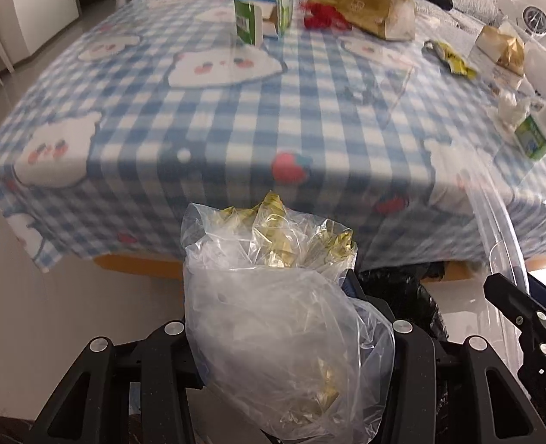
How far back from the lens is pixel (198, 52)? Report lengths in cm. The depth is 21.3 cm.
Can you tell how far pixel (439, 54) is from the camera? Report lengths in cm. 26.6 cm, roughly.
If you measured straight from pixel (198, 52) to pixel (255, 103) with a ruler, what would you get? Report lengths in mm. Around 108 mm, point to point.
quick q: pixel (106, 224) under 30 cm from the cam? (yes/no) yes
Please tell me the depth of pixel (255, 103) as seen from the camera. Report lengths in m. Approximately 0.176 m.
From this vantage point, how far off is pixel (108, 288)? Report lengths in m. Close to 0.546 m.
